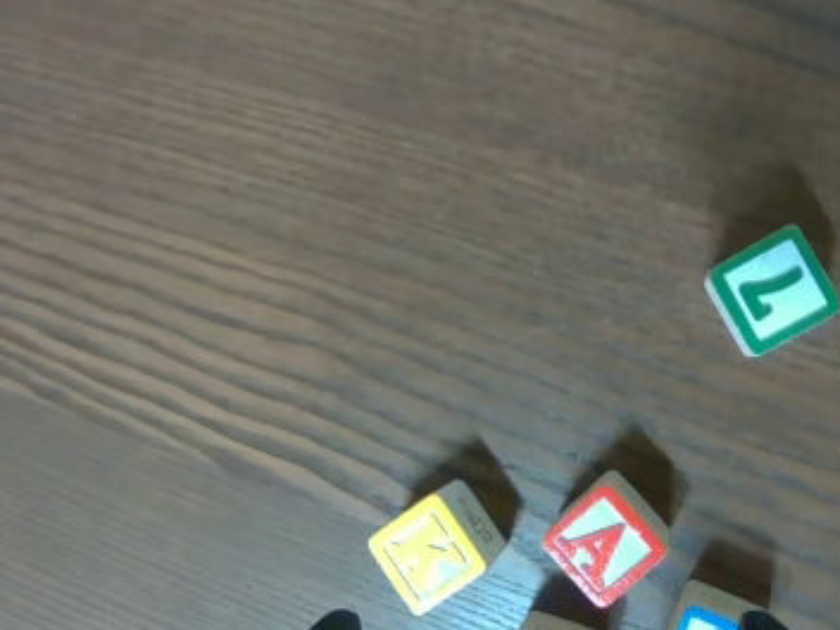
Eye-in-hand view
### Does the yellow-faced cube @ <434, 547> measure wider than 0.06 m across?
No

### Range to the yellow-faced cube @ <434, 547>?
24.9 cm

